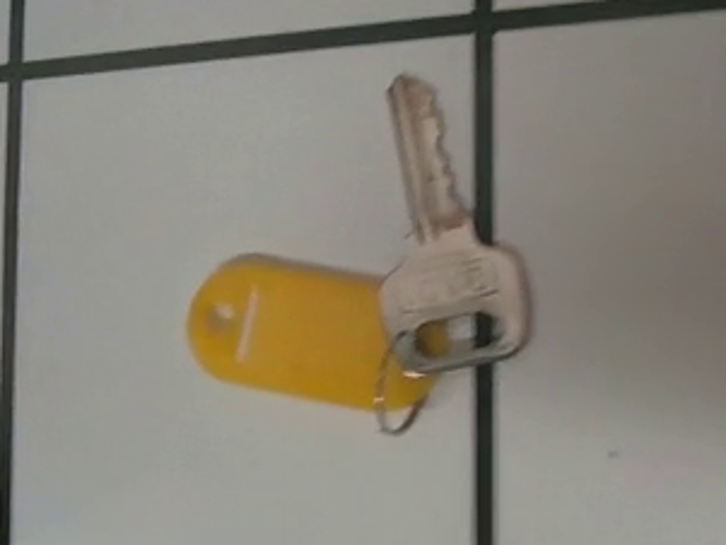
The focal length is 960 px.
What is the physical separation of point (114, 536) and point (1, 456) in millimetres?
31

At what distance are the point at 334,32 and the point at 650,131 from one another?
61mm

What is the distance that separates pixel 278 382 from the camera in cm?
17.4

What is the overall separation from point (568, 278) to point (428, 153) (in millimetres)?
34

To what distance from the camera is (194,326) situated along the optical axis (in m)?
0.181

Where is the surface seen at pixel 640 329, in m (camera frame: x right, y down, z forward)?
(0.046, 0.009, 0.154)

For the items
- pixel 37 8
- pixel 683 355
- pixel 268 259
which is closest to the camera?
pixel 683 355

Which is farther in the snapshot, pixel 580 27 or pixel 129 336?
pixel 129 336

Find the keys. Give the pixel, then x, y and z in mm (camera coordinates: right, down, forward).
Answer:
[445,261], at (15, -2, 167)

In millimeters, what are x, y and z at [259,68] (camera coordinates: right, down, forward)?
(-19, -38, 183)

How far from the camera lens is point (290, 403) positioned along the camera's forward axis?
17.5cm

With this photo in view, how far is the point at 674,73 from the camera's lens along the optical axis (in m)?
0.156

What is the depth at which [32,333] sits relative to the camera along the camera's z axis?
0.646 ft

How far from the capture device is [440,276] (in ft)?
0.547

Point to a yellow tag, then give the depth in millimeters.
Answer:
(293, 324), 174 millimeters

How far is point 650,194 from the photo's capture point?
0.509 ft

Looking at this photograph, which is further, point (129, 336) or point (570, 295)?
point (129, 336)

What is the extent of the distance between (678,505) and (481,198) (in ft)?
0.200

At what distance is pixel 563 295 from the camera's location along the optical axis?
0.522ft
